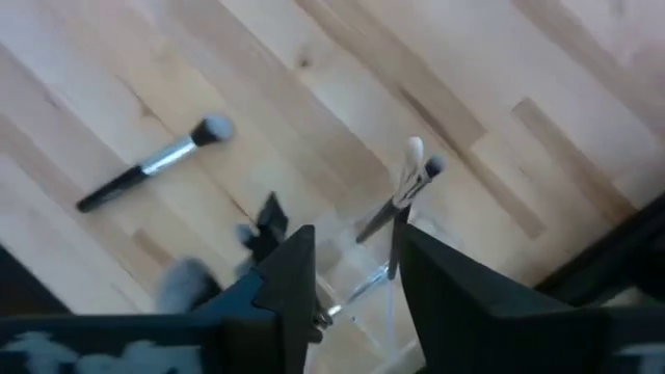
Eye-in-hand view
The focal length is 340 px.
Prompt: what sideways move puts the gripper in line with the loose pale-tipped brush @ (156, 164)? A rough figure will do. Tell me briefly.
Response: Roughly 5 in to the left for the loose pale-tipped brush @ (156, 164).

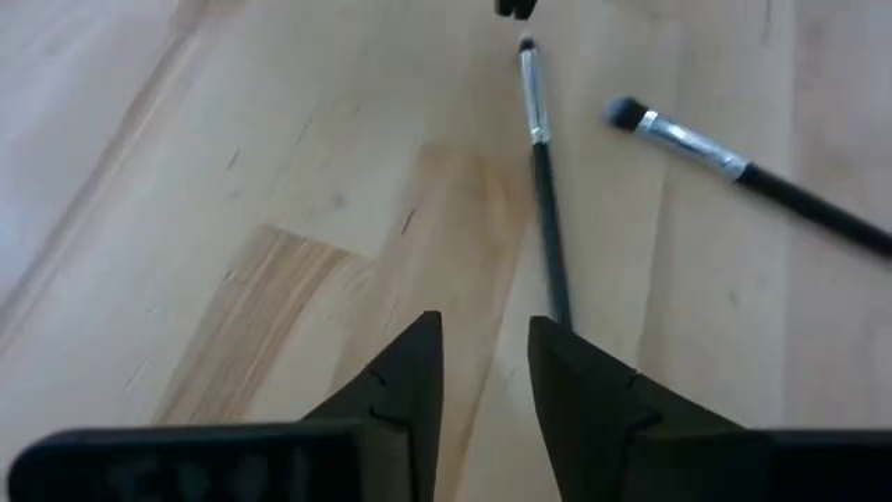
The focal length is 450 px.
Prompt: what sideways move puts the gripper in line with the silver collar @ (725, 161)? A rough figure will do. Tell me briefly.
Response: Roughly 3 in to the right for the silver collar @ (725, 161).

